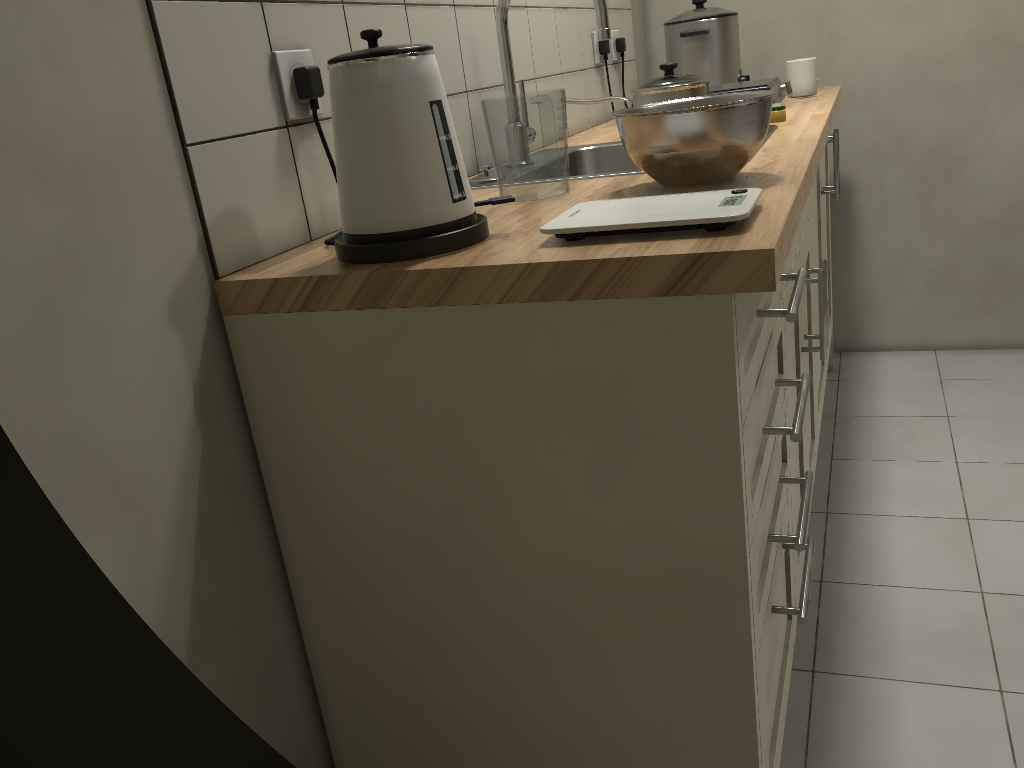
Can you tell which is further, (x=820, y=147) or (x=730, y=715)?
(x=820, y=147)

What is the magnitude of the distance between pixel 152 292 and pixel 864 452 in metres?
2.002

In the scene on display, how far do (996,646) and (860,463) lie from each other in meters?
0.788

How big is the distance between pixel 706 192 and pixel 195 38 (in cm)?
59.9

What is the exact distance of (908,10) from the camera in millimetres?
2757

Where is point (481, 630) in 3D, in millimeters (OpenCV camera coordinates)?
(-37, 295, 1089)

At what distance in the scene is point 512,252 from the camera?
96.2 cm

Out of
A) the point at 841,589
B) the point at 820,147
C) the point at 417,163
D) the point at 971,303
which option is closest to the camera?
the point at 417,163

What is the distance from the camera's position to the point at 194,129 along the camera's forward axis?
1.008 m

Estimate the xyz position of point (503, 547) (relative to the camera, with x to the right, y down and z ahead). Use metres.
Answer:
(-0.010, 0.186, 1.034)

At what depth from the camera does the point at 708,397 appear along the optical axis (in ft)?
2.905

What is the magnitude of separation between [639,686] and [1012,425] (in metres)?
1.886

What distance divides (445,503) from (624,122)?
55.2 centimetres

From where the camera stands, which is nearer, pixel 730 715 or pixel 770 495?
pixel 730 715

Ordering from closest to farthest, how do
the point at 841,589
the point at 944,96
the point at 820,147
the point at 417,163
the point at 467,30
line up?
the point at 417,163 < the point at 820,147 < the point at 467,30 < the point at 841,589 < the point at 944,96

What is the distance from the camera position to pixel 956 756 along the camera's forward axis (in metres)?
1.410

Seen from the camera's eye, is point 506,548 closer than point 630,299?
No

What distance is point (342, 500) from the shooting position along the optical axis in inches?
42.99

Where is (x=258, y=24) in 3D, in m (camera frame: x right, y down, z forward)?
(-0.310, -0.440, 1.115)

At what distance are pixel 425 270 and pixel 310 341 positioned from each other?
0.175 meters

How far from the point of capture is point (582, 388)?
929mm

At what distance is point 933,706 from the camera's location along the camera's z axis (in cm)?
151.8

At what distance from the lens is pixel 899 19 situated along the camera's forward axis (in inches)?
109.20
